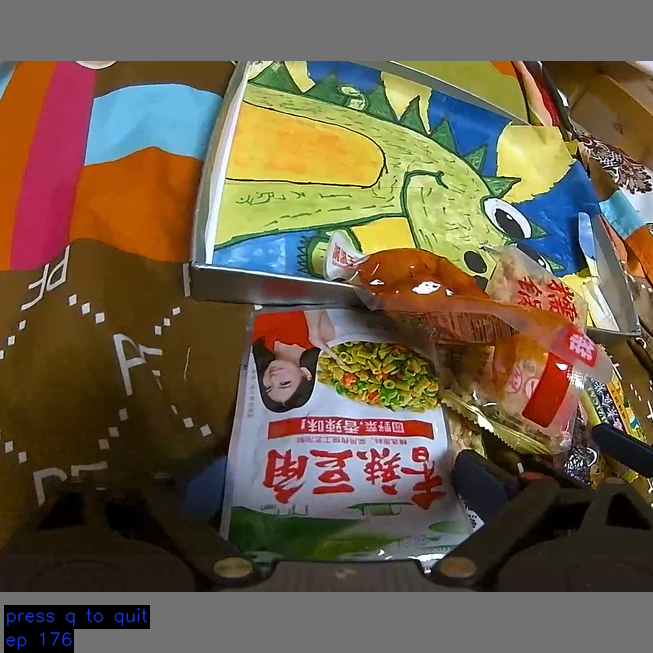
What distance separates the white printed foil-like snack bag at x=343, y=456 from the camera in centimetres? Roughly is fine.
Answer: 14 centimetres
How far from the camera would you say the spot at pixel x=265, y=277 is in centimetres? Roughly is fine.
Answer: 17 centimetres
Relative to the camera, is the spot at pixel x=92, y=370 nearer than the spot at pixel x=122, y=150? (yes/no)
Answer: yes
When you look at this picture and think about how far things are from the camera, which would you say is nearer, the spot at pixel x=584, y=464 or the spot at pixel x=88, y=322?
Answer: the spot at pixel x=88, y=322
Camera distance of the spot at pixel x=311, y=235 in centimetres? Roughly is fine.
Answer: 22 centimetres
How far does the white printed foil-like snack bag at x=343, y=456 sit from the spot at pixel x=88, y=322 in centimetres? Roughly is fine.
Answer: 12 centimetres
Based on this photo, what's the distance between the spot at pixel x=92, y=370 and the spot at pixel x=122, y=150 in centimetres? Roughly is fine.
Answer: 14 centimetres
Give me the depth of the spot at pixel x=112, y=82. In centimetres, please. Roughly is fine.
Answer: 20 centimetres
